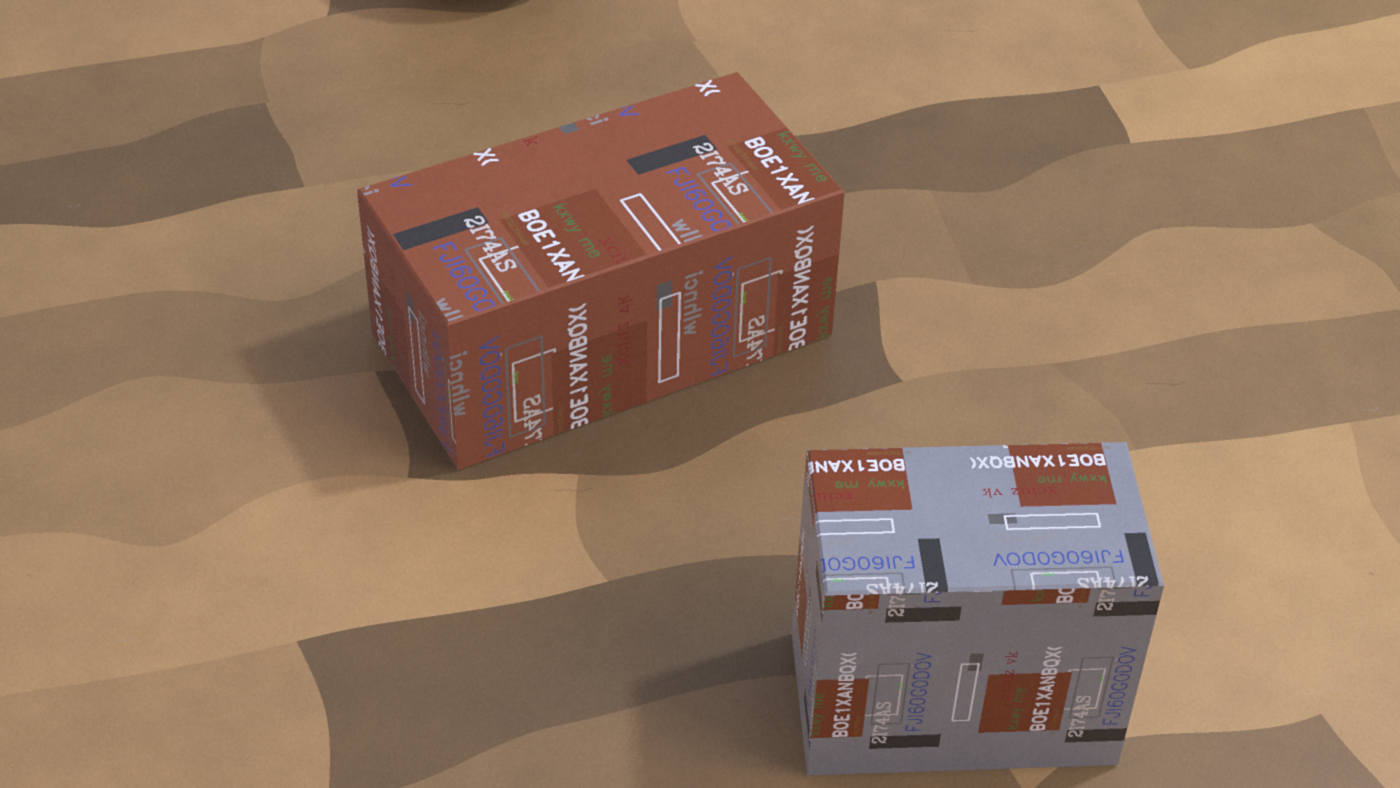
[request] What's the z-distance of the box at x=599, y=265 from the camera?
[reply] 70.2cm.
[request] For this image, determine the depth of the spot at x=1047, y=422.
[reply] 74.9cm.
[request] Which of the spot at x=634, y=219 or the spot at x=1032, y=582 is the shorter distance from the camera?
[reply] The spot at x=1032, y=582.
